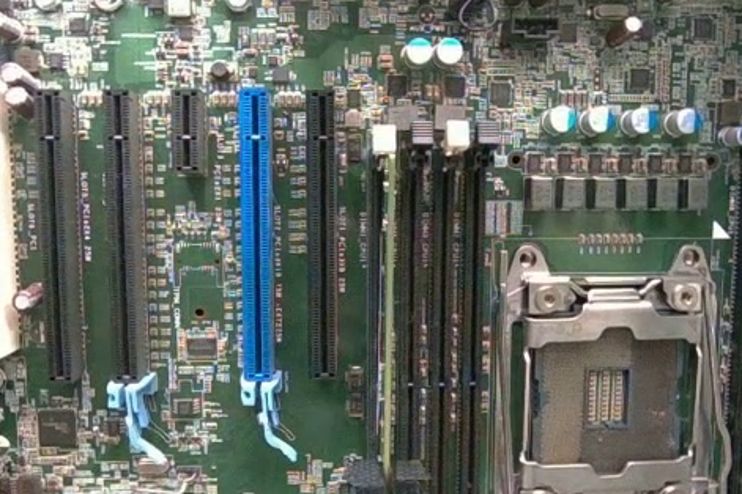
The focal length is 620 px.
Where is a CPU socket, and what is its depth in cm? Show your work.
Pixel: (605, 381)
Edges: (493, 391), (720, 391)
Size in pixels = 720 − 493 = 227 px
True size ≈ 7.9 cm
Distance = focal length × true size ÷ size in pixels = 620 × 7.9 ÷ 227 = 21.6 cm
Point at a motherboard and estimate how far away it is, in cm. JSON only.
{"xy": [270, 225], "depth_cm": 19.4}
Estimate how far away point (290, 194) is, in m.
0.200
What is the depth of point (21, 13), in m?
0.191
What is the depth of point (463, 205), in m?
0.202
